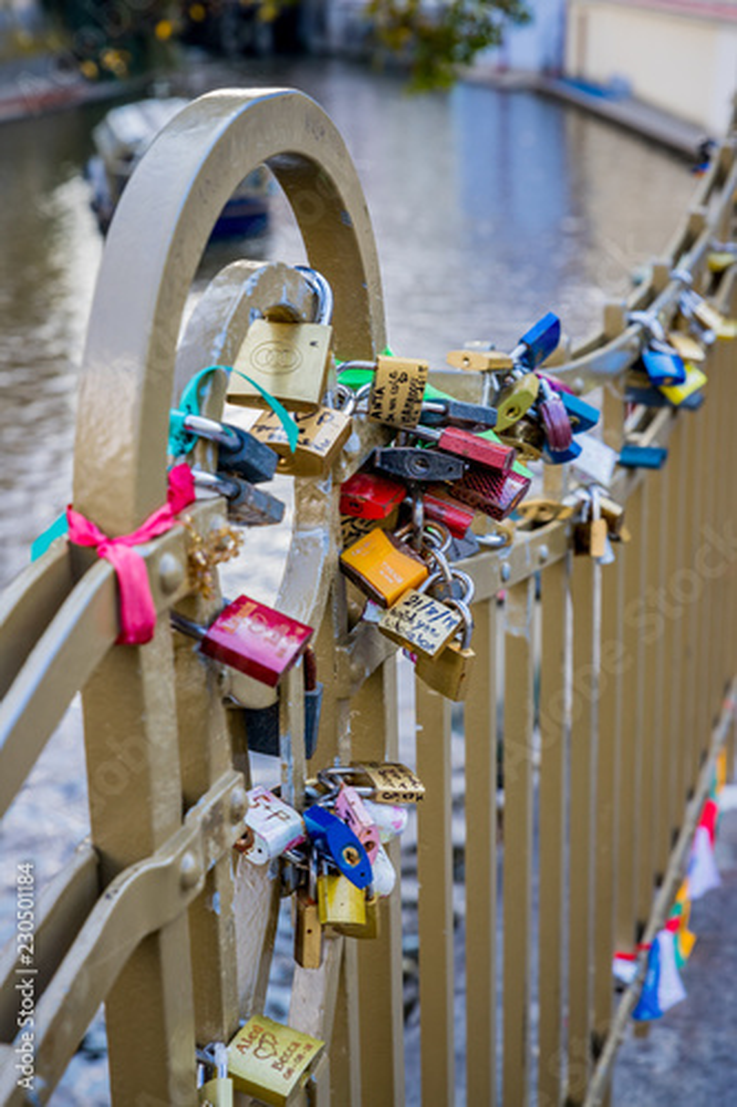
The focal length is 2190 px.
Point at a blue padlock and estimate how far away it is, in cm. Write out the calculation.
Pixel: (339, 844)
Endpoints: (308, 809), (370, 882)
Size in the image = sqrt((370 - 308)^2 + (882 - 809)^2) = 96 px
True size: about 4.7 cm
Distance from the camera = focal length * true size / size in the image = 2190 * 4.7 / 96 = 107.2 cm
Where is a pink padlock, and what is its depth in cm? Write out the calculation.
Pixel: (251, 638)
Endpoints: (173, 623), (304, 649)
Size in the image = sqrt((304 - 173)^2 + (649 - 623)^2) = 134 px
True size: about 6.0 cm
Distance from the camera = focal length * true size / size in the image = 2190 * 6.0 / 134 = 98.1 cm
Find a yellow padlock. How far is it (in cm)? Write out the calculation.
Pixel: (282, 364)
Endpoints: (229, 388), (330, 339)
Size in the image = sqrt((330 - 229)^2 + (388 - 339)^2) = 112 px
True size: about 5.5 cm
Distance from the camera = focal length * true size / size in the image = 2190 * 5.5 / 112 = 107.5 cm
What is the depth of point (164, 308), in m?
0.920
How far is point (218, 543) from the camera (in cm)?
97.0
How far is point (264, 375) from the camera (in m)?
1.056
